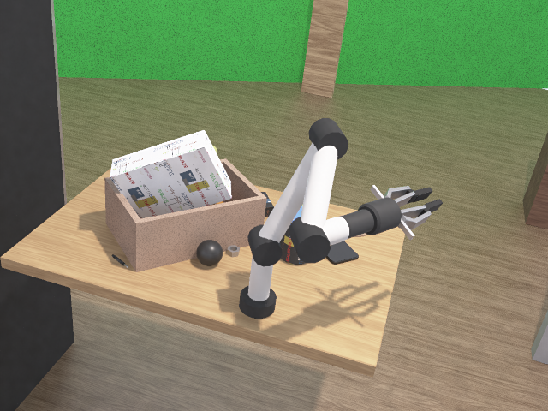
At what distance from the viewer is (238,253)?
1376mm

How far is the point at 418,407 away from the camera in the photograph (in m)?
2.12

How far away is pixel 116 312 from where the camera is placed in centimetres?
235.3

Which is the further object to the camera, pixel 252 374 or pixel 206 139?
pixel 252 374

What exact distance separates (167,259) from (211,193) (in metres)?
0.17

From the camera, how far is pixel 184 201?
135.6 cm

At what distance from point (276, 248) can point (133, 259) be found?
33.9 centimetres

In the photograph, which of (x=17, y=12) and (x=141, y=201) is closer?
(x=141, y=201)

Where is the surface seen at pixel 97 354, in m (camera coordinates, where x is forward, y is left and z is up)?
(2.160, 0.613, -0.518)

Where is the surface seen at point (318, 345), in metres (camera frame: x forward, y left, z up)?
(1.164, -0.082, -0.262)

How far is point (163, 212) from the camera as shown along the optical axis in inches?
54.08

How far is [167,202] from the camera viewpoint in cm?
135.4

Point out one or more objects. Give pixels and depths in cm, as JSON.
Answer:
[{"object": "box", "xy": [172, 176], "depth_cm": 130.4}, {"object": "ball", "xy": [209, 253], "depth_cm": 130.3}]

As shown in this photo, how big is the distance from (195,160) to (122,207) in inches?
7.12

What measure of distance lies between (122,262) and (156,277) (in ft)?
0.28

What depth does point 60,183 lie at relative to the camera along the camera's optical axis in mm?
1861

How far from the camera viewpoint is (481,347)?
241.7 centimetres

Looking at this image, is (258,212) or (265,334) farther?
(258,212)
